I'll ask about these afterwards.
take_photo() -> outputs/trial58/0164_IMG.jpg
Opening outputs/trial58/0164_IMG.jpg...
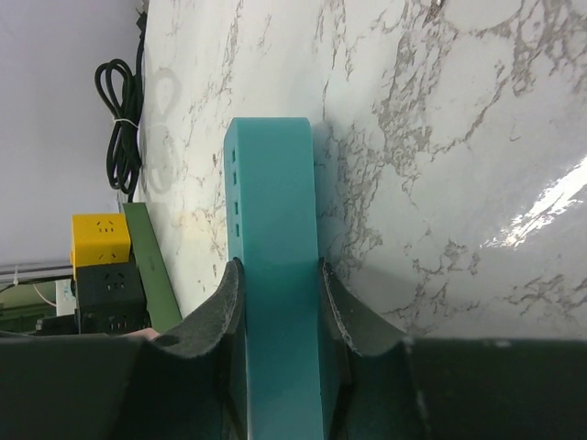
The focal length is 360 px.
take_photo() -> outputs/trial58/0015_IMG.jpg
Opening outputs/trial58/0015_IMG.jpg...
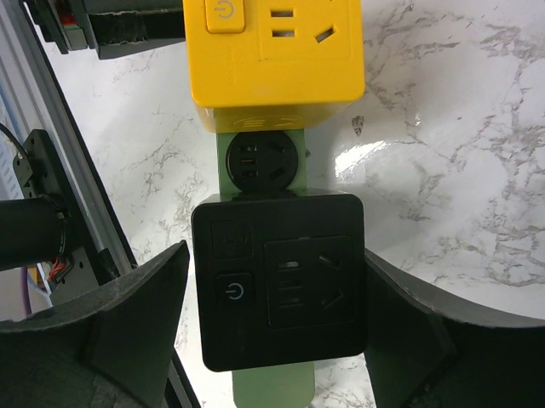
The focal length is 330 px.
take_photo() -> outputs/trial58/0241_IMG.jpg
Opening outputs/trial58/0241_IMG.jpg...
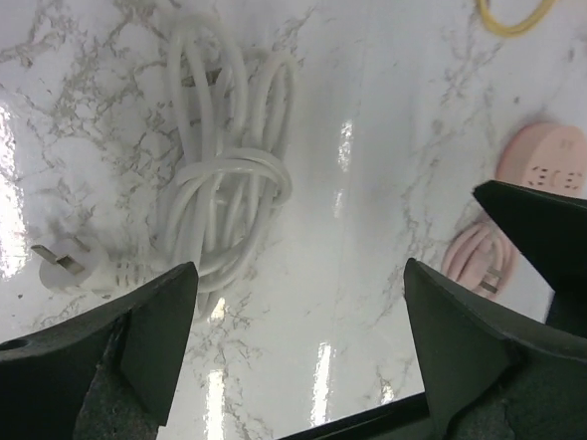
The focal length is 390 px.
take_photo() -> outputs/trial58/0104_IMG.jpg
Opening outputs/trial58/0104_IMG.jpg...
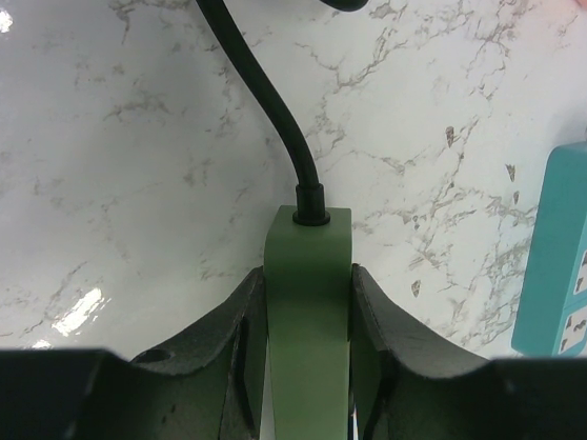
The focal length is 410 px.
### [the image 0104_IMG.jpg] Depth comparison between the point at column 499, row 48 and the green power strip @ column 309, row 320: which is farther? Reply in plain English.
Farther: the point at column 499, row 48

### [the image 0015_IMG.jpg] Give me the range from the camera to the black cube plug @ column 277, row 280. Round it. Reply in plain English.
Roughly 5 inches.

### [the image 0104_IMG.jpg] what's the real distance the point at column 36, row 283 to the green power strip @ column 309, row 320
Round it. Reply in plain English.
They're about 4 inches apart.

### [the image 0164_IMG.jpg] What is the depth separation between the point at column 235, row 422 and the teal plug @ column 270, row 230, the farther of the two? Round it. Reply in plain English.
Around 2 inches, I think.

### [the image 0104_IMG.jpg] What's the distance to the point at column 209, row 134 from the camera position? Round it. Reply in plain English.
The camera is 6 inches from the point at column 209, row 134.

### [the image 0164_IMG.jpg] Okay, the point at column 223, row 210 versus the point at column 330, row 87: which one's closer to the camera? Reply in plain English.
That would be the point at column 330, row 87.

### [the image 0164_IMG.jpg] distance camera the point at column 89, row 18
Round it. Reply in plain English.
About 18 inches from the camera.

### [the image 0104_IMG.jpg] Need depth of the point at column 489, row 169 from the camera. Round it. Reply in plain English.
Estimated at 9 inches.

